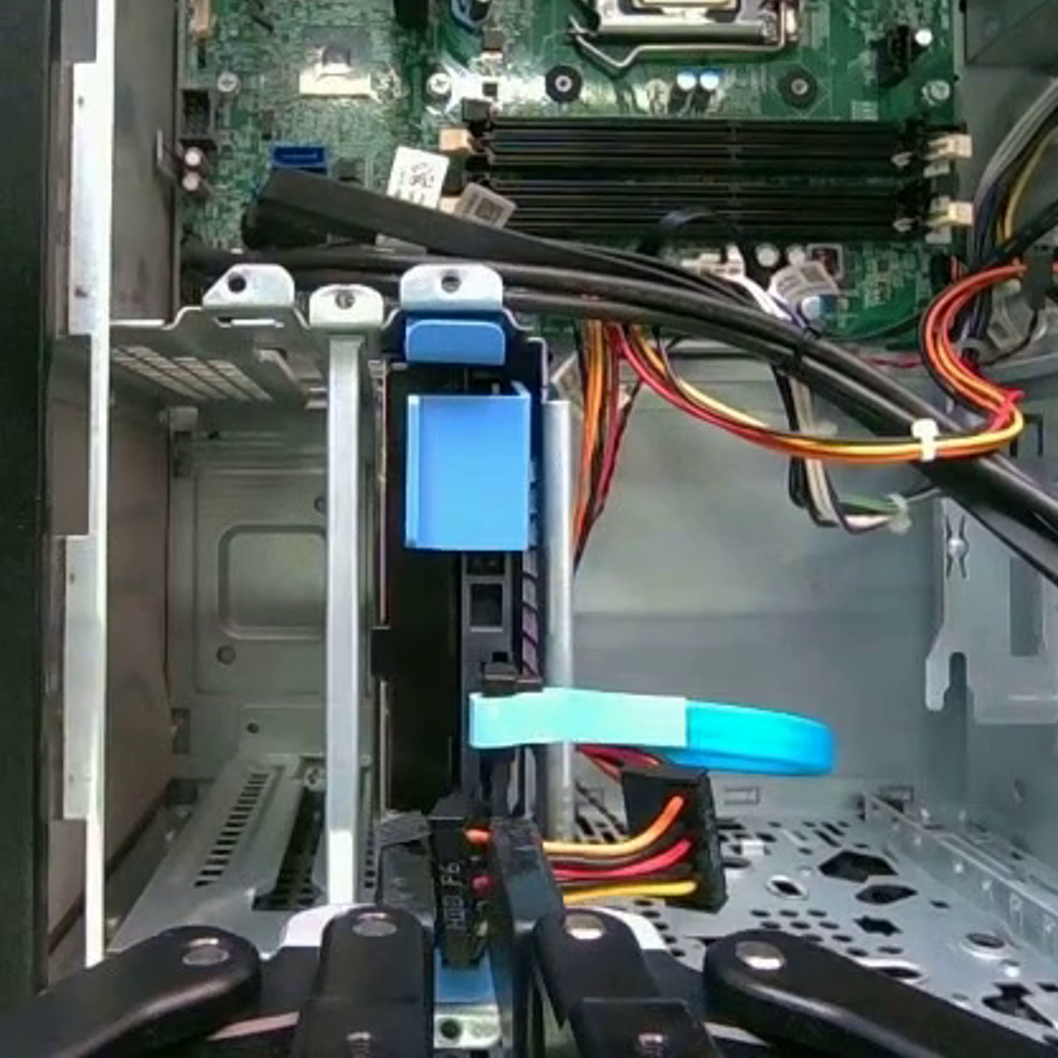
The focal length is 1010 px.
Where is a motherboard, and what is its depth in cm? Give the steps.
Location: (681, 49)
Edges: (183, 88), (952, 88)
Size in pixels = 952 - 183 = 769 px
Real size ≈ 24.1 cm
Distance = focal length · real size / size in pixels = 1010 · 24.1 / 769 = 31.7 cm
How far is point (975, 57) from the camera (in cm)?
32.1
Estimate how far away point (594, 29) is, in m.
0.312
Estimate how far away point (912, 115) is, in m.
0.311
